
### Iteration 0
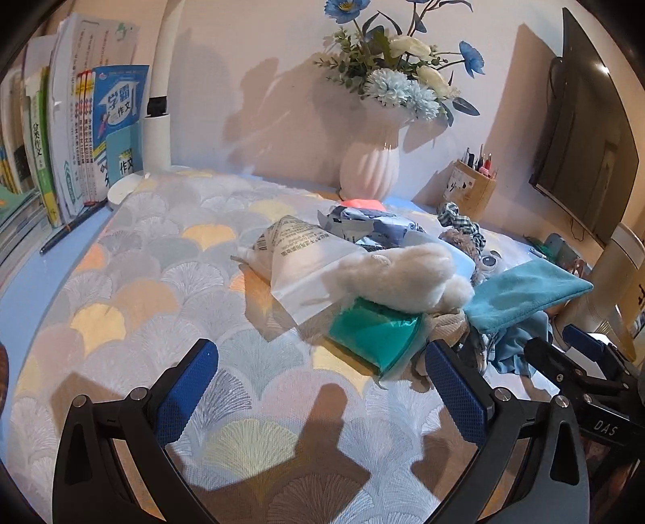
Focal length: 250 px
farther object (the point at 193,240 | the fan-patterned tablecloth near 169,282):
the point at 193,240

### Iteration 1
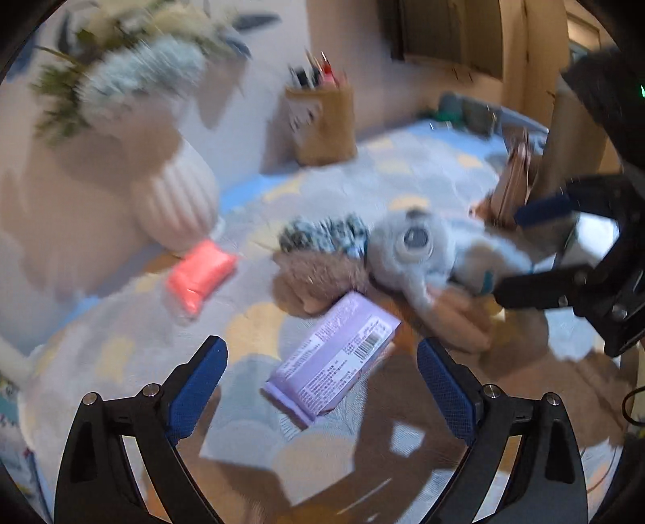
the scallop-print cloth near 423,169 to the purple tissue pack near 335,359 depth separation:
163 mm
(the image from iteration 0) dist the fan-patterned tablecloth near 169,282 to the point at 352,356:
155 mm
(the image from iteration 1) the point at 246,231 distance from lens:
240 mm
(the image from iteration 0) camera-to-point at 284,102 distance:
335 mm
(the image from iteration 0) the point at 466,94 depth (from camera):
324 mm
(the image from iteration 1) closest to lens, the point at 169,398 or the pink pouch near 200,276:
the point at 169,398
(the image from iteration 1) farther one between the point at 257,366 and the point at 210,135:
the point at 210,135
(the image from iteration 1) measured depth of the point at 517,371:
123 mm
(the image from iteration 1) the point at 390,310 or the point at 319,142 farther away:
the point at 319,142
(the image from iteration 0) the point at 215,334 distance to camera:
155 mm
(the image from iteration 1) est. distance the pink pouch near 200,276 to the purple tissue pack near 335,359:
124 mm
